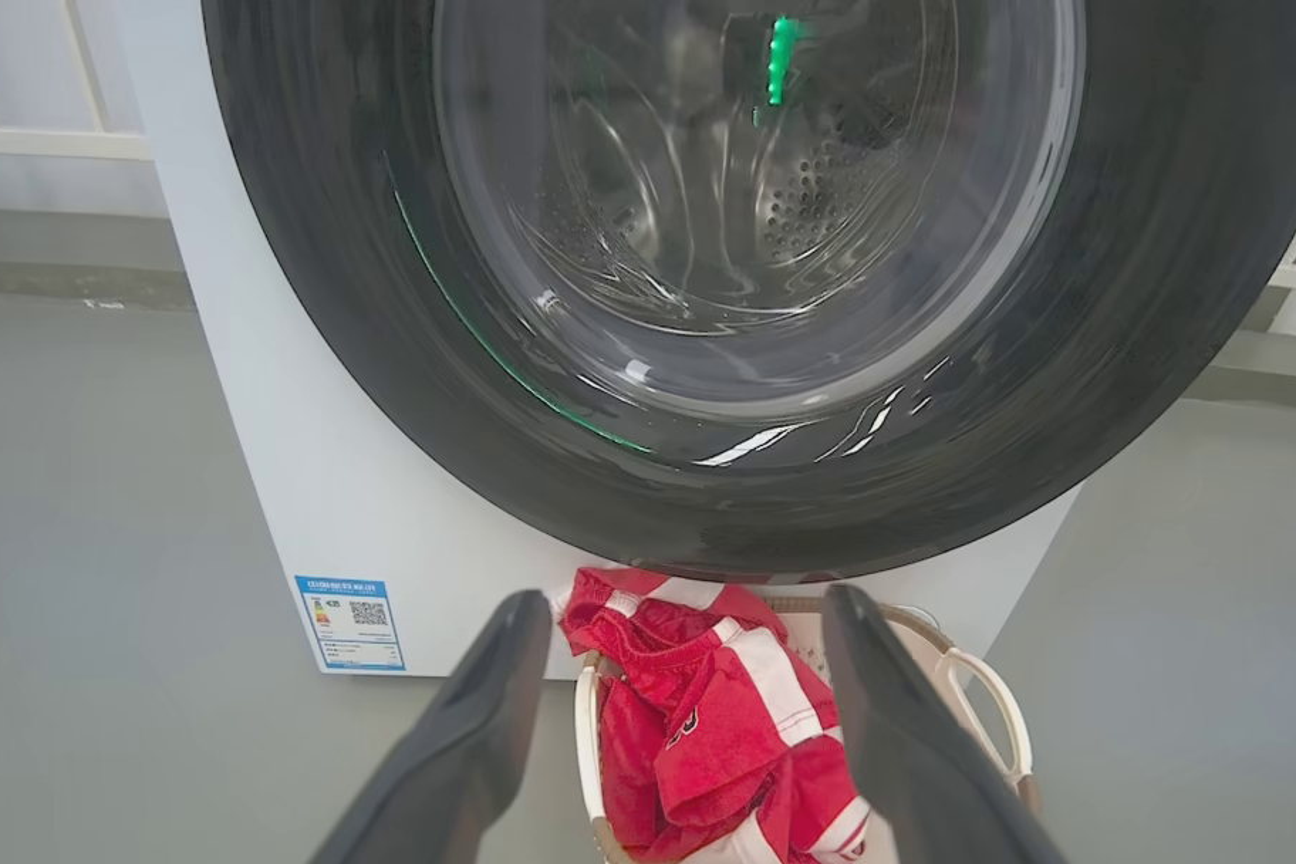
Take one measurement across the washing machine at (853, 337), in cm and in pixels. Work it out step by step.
Real size ≈ 54.8 cm
Edges: (208, 337), (1227, 337)
Apparent size = 1227 − 208 = 1019 px
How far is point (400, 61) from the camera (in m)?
0.327
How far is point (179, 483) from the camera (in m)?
0.787
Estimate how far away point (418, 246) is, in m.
0.363
